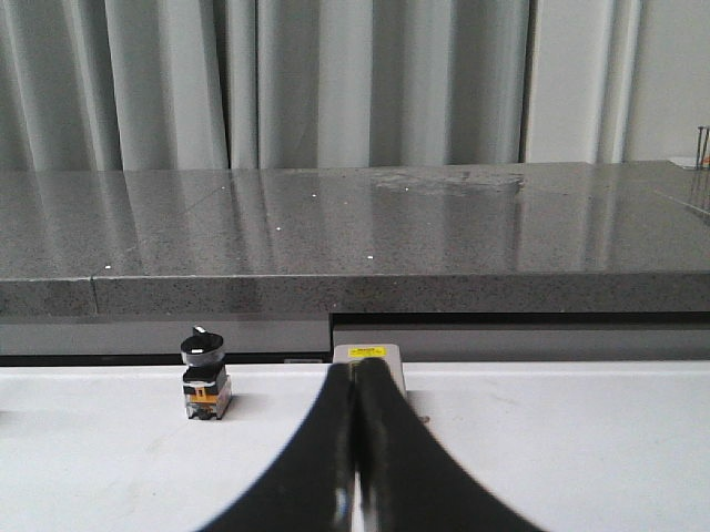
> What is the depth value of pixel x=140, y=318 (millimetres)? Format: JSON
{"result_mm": 538}
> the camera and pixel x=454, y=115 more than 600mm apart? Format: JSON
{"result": true}
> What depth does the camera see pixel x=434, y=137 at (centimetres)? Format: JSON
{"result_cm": 111.5}
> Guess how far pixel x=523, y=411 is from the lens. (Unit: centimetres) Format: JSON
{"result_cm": 46.3}
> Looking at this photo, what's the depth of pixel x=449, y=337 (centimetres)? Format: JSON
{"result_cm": 53.8}
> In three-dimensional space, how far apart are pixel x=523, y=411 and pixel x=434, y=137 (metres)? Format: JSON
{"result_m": 0.750}
